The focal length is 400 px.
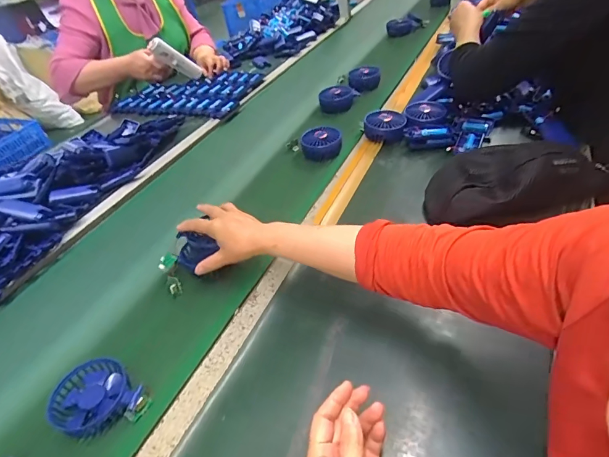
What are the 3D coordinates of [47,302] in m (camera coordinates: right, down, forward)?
(-0.431, 0.125, 0.678)

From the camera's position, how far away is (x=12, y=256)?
27.26 inches

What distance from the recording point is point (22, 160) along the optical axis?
6.491 ft

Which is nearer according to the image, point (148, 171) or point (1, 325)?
point (1, 325)

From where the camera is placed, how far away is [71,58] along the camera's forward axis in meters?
1.099

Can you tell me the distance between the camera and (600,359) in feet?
0.846

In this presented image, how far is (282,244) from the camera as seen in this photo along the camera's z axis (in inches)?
21.09

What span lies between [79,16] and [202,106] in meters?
0.434

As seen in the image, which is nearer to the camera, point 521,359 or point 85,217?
point 521,359

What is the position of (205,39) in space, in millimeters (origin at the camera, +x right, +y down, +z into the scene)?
(-334, -641, 1359)

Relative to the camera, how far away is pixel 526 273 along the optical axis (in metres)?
0.312

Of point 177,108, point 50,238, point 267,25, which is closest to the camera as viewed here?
point 50,238

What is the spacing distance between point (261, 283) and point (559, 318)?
1.271 ft

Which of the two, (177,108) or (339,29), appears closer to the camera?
(177,108)

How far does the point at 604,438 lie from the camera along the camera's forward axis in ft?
0.862

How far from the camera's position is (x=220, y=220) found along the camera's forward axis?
1.956ft

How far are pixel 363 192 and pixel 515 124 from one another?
0.385 m

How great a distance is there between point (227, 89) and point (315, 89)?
1.099 ft

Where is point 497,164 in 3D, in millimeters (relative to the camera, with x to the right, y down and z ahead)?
(313, -104, 658)

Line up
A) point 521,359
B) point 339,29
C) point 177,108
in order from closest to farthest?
1. point 521,359
2. point 177,108
3. point 339,29

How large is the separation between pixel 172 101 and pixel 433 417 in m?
1.001

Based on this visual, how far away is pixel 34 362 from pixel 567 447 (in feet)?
2.386

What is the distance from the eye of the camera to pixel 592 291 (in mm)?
260
